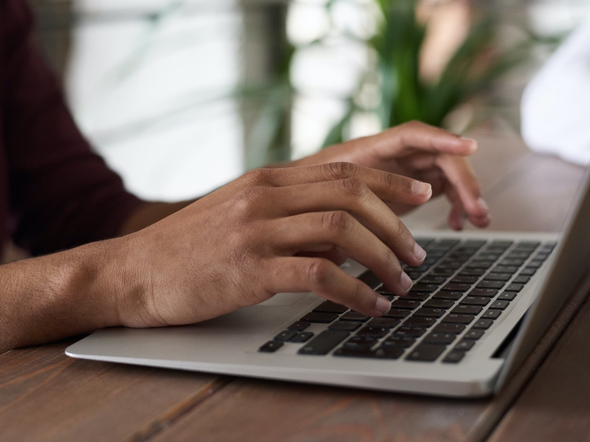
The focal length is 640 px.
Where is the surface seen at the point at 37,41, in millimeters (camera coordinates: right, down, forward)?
(-909, -635, 2281)

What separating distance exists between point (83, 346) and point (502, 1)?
9.03 feet

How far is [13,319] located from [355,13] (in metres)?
2.26

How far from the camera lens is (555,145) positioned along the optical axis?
1126 millimetres

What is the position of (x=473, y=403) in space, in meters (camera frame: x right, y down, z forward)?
(0.10, 0.10, 0.35)

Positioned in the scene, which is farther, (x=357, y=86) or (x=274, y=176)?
(x=357, y=86)

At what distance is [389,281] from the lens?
0.47 m

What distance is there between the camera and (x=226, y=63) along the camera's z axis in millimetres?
2859

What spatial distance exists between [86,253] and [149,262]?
7 cm

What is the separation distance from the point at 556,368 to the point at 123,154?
2423 millimetres

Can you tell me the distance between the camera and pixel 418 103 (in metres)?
2.24

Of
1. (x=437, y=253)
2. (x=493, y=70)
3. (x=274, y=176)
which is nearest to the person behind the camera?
(x=274, y=176)

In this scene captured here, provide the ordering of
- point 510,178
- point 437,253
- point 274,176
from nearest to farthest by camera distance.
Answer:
point 274,176
point 437,253
point 510,178

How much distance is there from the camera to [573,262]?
452 mm

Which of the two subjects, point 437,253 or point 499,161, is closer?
point 437,253

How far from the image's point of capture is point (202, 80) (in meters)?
2.83

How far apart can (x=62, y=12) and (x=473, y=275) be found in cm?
225

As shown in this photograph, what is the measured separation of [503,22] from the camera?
2.36 meters

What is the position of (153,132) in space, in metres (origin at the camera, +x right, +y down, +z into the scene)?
(-0.58, -0.37, 2.64)

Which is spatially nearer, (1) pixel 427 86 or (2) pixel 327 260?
(2) pixel 327 260

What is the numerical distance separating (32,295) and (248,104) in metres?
2.45

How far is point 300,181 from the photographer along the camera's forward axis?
0.51 m

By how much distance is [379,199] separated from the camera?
475 millimetres
